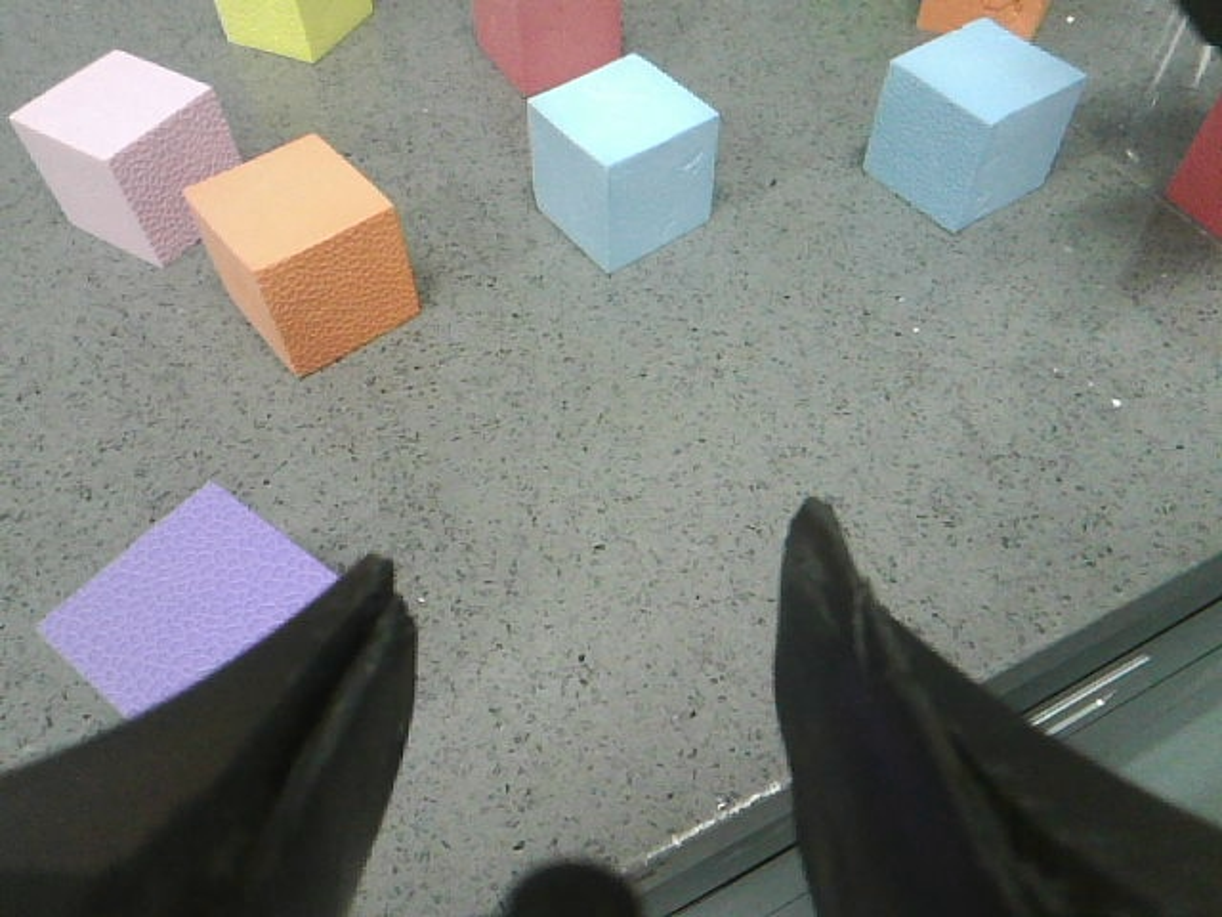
the blue block located at (978, 104) real width - 3.6 in
closer one (the blue block located at (978, 104), the purple cube located at (210, 581)) - The purple cube
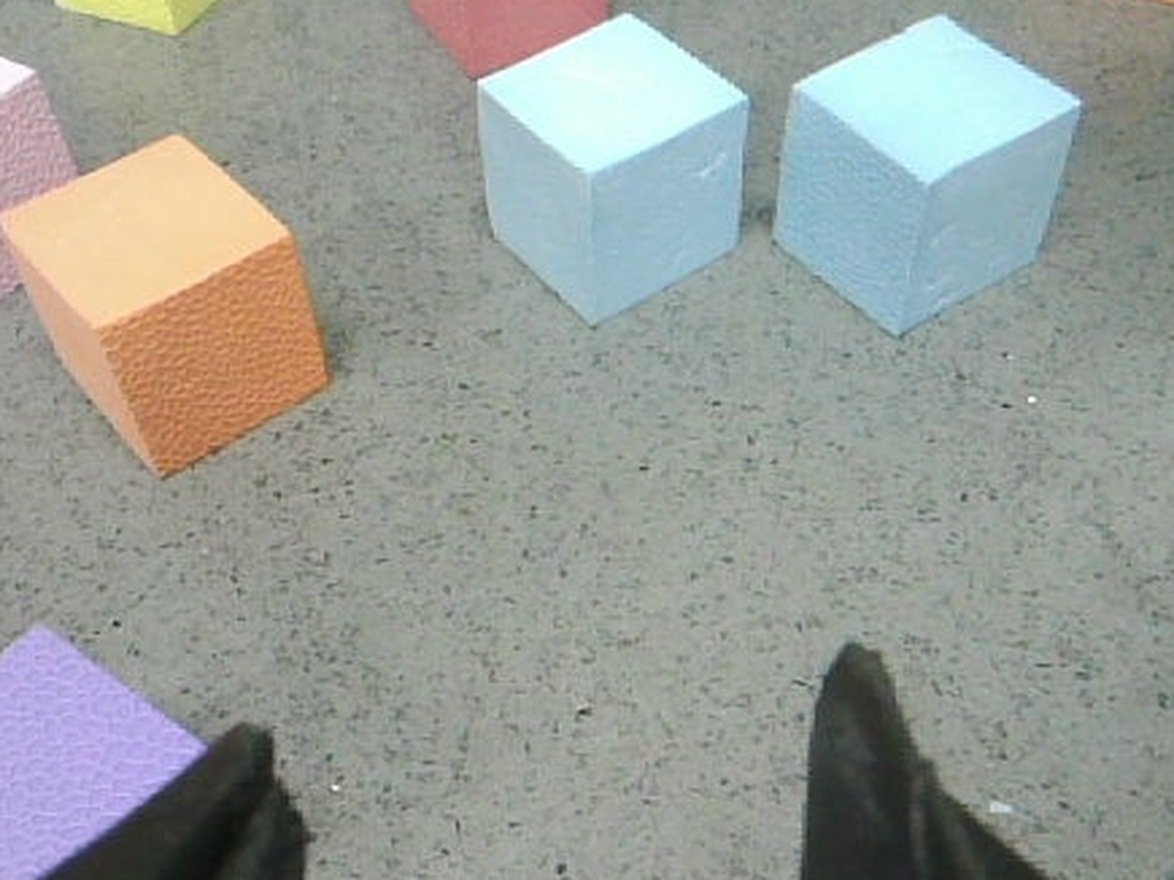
closer one (the blue block located at (608, 130), the red cube located at (500, 1)) - The blue block
